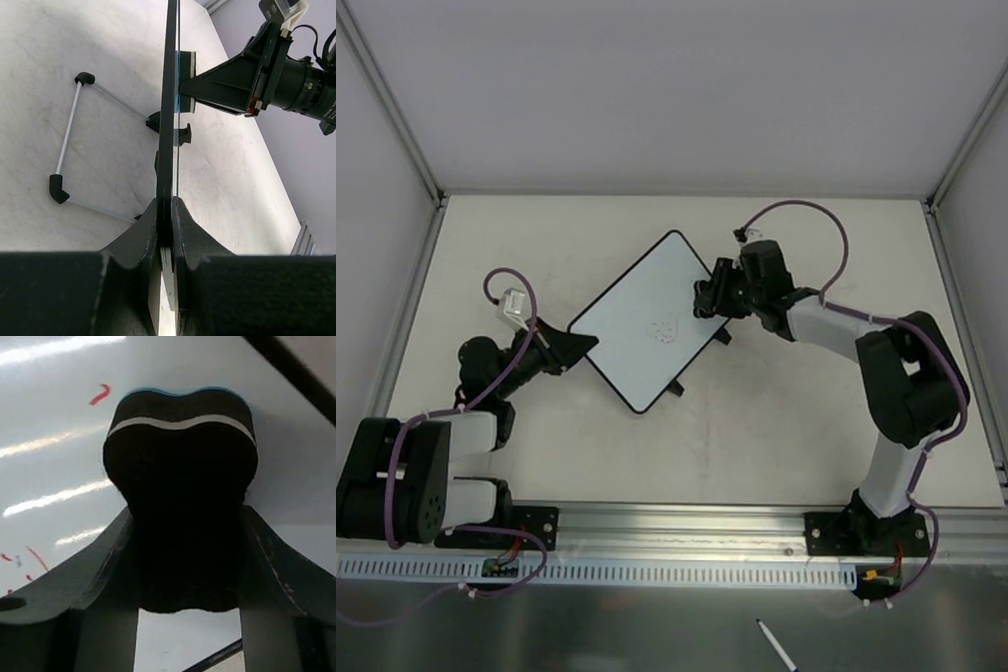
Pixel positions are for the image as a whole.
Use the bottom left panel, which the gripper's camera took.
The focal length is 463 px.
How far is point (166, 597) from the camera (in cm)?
14.2
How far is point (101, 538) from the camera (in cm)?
11.1
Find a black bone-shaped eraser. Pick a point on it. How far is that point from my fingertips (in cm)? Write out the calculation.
Where the fingertips would meet: at (190, 519), depth ≈ 14.9 cm
Black bone-shaped eraser: at (181, 487), depth ≈ 12.6 cm
Ahead = object depth - fingertip depth = 12.6 - 14.9 = -2.3 cm
Right of the fingertips ≈ -0.2 cm
Down from the fingertips ≈ -1.1 cm
Distance = sqrt(ahead^2 + right^2 + down^2) = sqrt((-2.3)^2 + (-0.2)^2 + (-1.1)^2) = 2.6 cm
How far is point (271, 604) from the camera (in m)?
0.08
